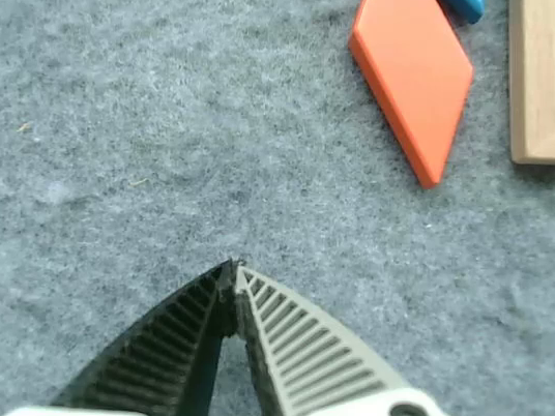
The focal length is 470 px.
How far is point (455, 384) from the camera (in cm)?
12.5
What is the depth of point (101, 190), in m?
0.138
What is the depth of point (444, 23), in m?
0.128
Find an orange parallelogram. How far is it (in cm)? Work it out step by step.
Position in the image: (416, 66)
Edge pixels: (372, 89), (459, 43)
Size in the image = √((459 - 372)² + (89 - 43)²) = 98 px
Physical size ≈ 2.6 cm
Distance from the camera = focal length · physical size / size in the image = 470 · 2.6 / 98 = 12.5 cm
